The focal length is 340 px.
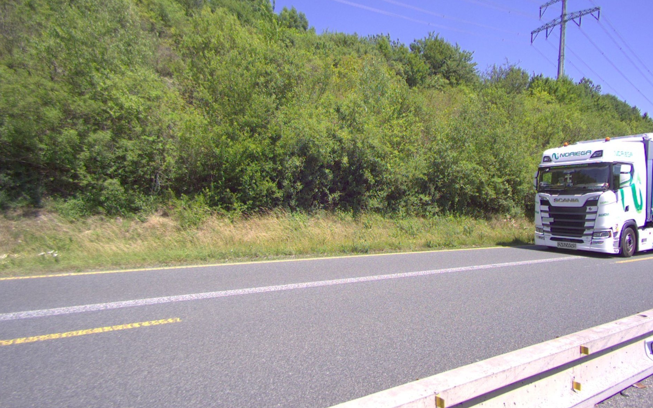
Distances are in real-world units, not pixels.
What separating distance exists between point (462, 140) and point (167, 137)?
14.0 m

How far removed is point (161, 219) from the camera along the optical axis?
34.6 feet

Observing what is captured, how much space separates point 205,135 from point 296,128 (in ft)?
11.7

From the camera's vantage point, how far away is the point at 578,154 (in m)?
12.0

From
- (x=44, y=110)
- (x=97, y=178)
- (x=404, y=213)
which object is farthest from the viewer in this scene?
(x=404, y=213)

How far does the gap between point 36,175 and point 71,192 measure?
966mm

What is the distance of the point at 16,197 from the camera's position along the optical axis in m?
9.69

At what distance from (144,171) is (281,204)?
4.73 meters

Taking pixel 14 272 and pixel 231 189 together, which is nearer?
pixel 14 272

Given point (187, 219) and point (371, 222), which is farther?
point (371, 222)

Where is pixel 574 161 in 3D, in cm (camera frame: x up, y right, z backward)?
(146, 897, -1236)

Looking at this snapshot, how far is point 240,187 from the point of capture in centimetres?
1213

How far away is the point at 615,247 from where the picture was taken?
11377 millimetres

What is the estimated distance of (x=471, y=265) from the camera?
27.7 feet

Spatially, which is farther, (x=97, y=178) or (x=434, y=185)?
(x=434, y=185)

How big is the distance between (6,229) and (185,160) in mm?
5011

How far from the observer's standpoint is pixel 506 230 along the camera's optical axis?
633 inches

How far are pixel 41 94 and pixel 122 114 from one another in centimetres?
280

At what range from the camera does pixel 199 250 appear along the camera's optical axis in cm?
885

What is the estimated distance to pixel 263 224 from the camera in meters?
12.0

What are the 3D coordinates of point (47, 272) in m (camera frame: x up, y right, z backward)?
(-1.33, -5.65, -7.00)

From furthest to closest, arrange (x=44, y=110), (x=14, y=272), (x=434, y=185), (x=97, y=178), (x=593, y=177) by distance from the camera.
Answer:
(x=434, y=185) > (x=593, y=177) > (x=97, y=178) > (x=44, y=110) > (x=14, y=272)

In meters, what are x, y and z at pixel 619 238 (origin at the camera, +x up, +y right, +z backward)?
(-1.11, 9.76, -11.36)
